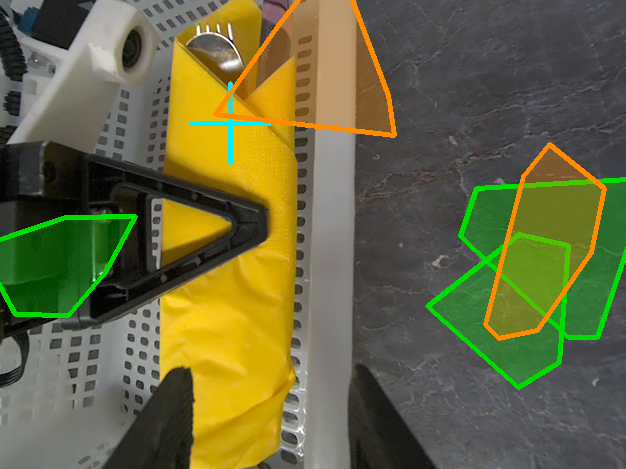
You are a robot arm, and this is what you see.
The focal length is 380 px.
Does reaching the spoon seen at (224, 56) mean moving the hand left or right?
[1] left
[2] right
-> [1]
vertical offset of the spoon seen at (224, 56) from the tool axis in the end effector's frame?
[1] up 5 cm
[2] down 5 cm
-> [1]
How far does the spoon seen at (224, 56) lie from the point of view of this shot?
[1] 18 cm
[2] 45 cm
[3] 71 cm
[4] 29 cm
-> [1]
